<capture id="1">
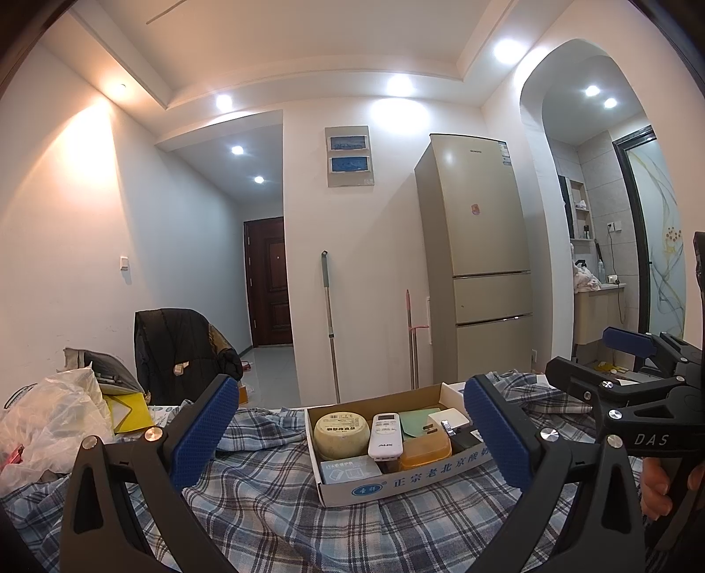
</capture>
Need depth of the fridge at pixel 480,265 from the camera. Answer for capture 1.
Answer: Approx. 1.3 m.
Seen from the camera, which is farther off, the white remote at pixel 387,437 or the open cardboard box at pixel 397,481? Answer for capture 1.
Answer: The white remote.
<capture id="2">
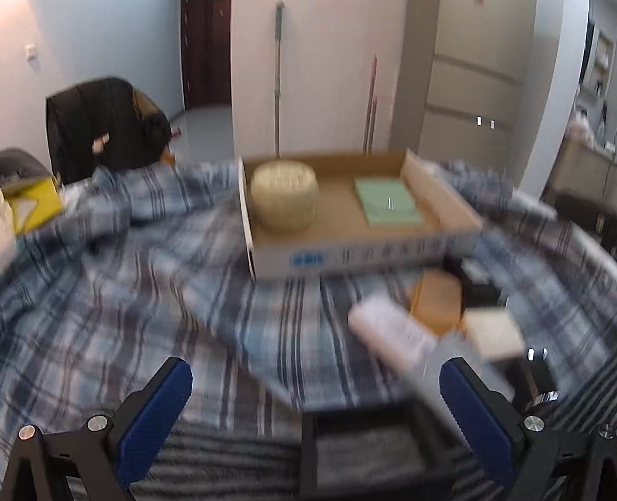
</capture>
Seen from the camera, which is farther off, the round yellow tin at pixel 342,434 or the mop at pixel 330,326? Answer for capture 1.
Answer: The mop.
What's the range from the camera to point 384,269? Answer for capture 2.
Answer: Approx. 0.3 m.
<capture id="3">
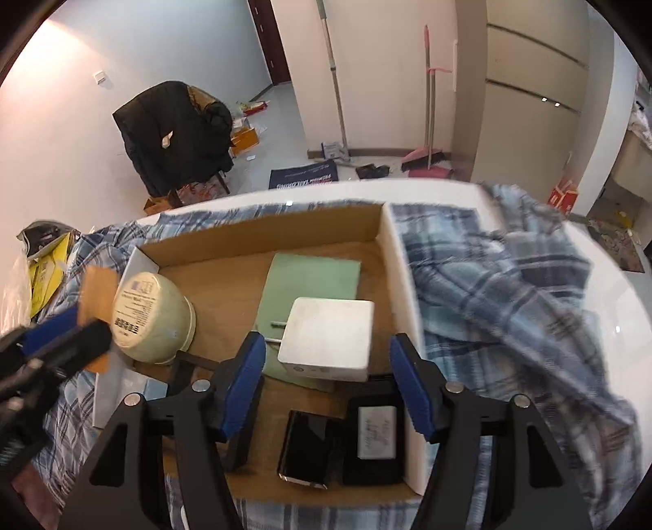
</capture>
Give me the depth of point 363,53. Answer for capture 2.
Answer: Approx. 1.4 m.
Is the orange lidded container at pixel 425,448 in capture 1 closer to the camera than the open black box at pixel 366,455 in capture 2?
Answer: Nope.
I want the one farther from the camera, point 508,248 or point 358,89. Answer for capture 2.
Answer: Point 358,89.
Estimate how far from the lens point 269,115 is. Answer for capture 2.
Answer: Approx. 1.6 m.
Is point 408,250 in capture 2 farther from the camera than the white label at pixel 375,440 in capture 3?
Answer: Yep.
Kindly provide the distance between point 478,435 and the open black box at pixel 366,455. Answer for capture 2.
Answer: Approx. 0.1 m.
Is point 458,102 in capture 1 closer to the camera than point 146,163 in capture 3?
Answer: Nope.
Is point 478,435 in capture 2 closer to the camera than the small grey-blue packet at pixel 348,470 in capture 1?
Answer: Yep.
